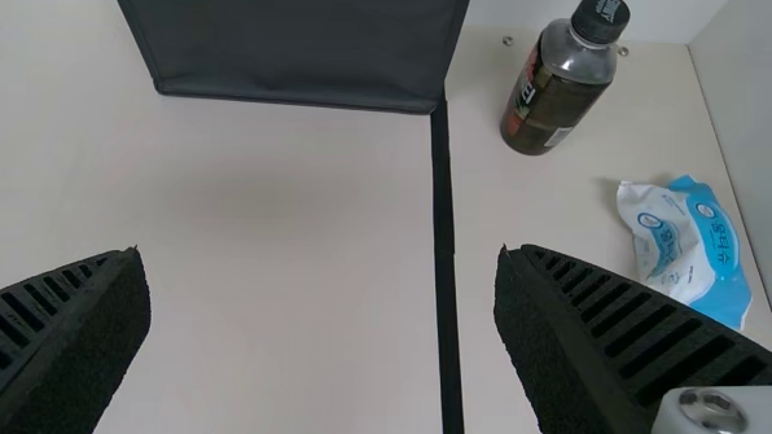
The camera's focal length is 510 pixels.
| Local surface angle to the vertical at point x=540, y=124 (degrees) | 4 degrees |
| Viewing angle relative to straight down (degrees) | 27 degrees |
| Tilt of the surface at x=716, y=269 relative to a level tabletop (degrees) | 30 degrees |
